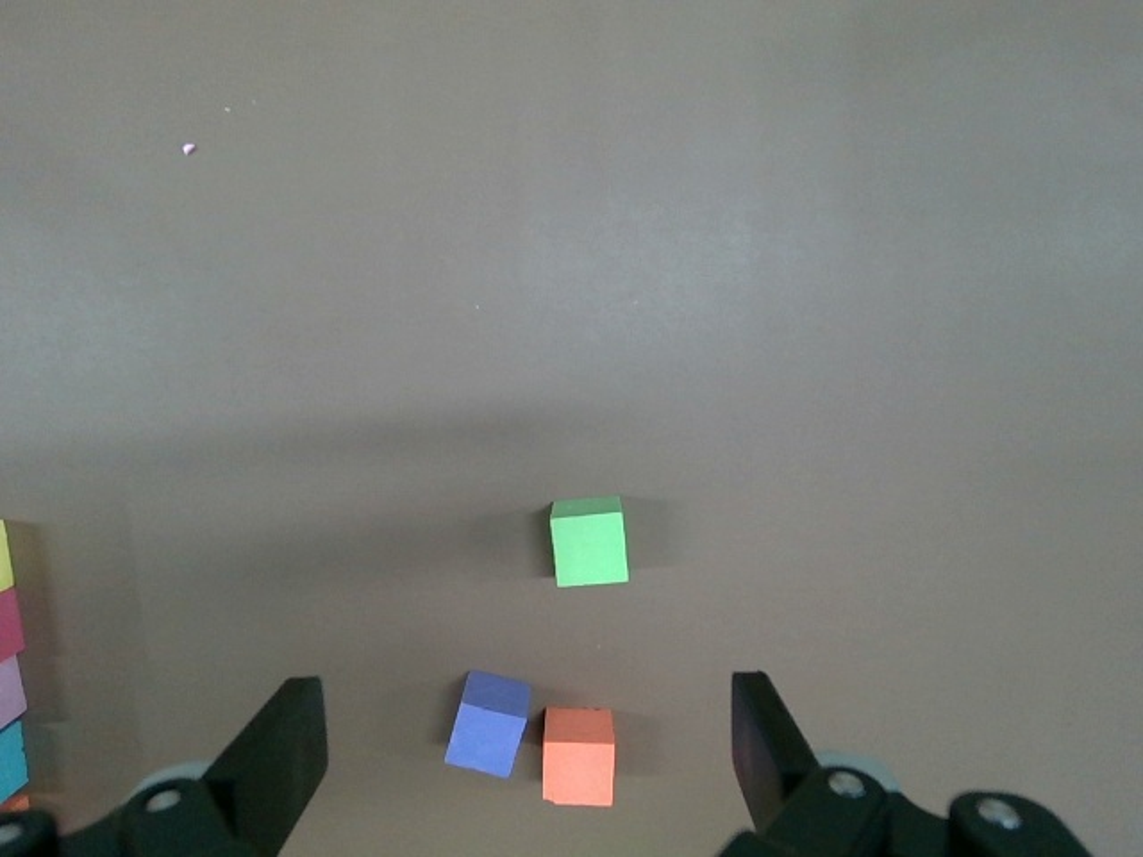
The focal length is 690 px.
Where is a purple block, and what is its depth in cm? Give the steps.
Location: (490, 723)
Opposite edges: (458, 715), (522, 733)
Apparent size = sqrt((522 - 458)^2 + (733 - 715)^2) = 66 px
Actual size: about 5.7 cm
Distance from the camera = focal length * actual size / apparent size = 690 * 5.7 / 66 = 59.6 cm
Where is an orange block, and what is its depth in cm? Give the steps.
Location: (577, 732)
Opposite edges: (543, 757), (613, 757)
Apparent size = 613 - 543 = 70 px
Actual size: about 6.1 cm
Distance from the camera = focal length * actual size / apparent size = 690 * 6.1 / 70 = 60.1 cm
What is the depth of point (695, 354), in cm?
60.7
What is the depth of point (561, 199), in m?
0.587
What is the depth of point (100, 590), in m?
0.622
